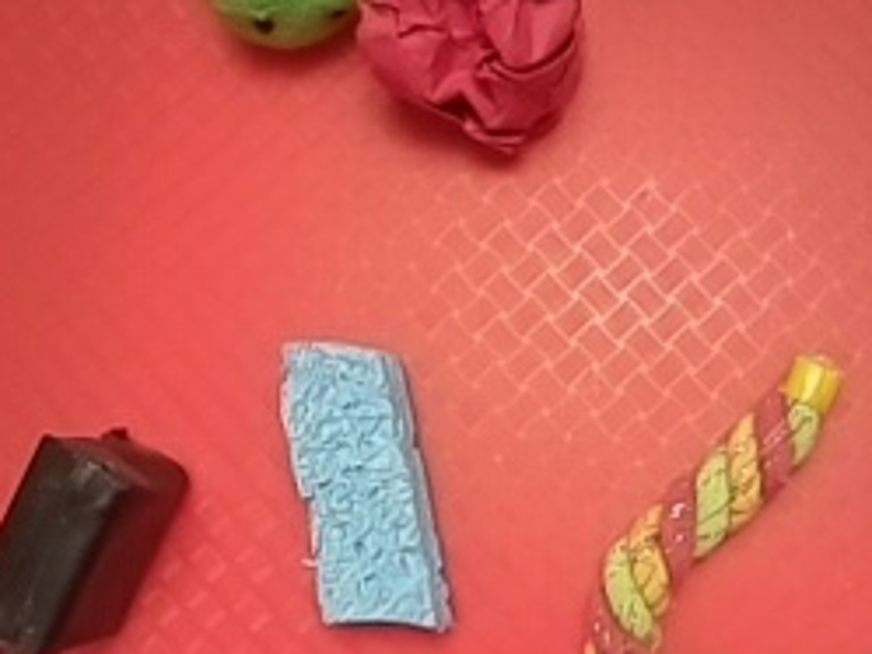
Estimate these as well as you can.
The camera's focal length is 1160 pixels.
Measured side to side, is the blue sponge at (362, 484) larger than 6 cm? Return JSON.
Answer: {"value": false}
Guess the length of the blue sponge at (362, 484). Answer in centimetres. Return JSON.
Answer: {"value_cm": 6.9}
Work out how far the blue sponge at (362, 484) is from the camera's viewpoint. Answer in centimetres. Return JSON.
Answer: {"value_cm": 27.4}
